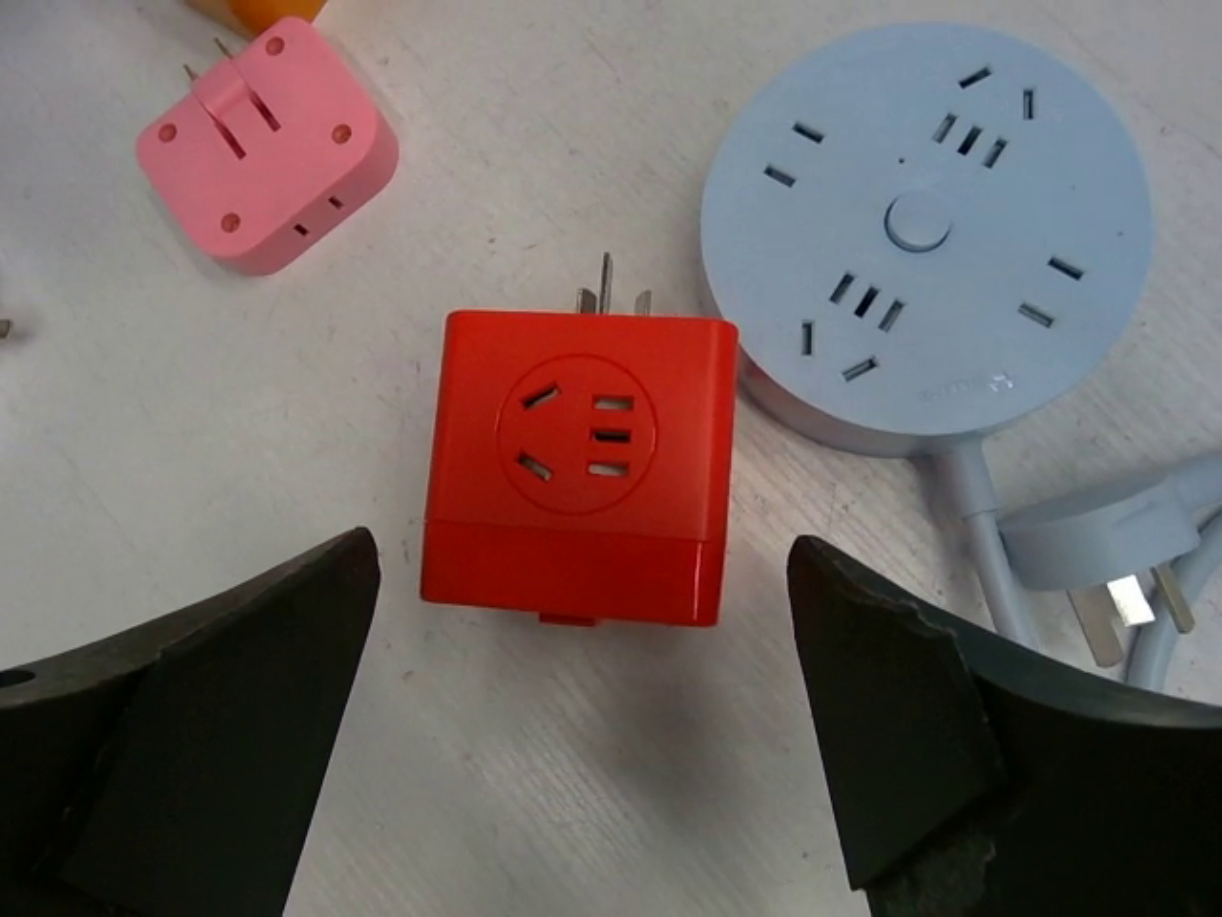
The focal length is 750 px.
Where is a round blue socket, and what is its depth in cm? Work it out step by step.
Pixel: (928, 232)
Edges: (836, 42), (1011, 421)
Size in the image = √((1011 − 836)² + (421 − 42)²) = 417 px
Actual size ≈ 9.9 cm
Distance = focal length × actual size ÷ size in the image = 750 × 9.9 ÷ 417 = 17.8 cm
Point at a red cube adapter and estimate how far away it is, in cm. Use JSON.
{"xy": [583, 465], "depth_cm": 14.2}
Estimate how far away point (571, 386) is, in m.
0.144
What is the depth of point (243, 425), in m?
0.217
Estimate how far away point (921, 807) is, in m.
0.087
